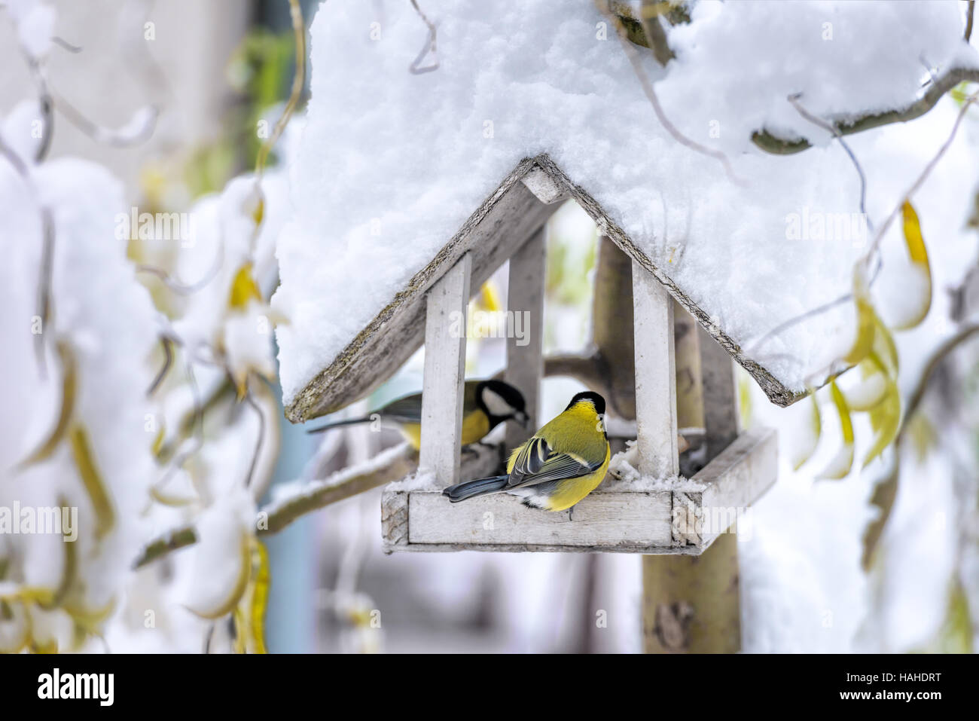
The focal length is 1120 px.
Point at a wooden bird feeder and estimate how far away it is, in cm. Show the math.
Position in the image: (652, 398)
Edges: (382, 313), (762, 493)
Size in pixels = sqrt((762 - 382)^2 + (493 - 313)^2) = 420 px
Actual size: about 22.2 cm
Distance from the camera = focal length * actual size / size in pixels = 1120 * 22.2 / 420 = 59.2 cm
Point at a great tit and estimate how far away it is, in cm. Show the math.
Position in the image: (475, 411)
Edges: (309, 431), (524, 404)
Size in pixels = sqrt((524 - 309)^2 + (431 - 404)^2) = 217 px
Actual size: about 14.3 cm
Distance from the camera = focal length * actual size / size in pixels = 1120 * 14.3 / 217 = 73.8 cm
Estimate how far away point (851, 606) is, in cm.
85.9
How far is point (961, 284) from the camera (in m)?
0.86
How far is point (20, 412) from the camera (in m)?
0.77
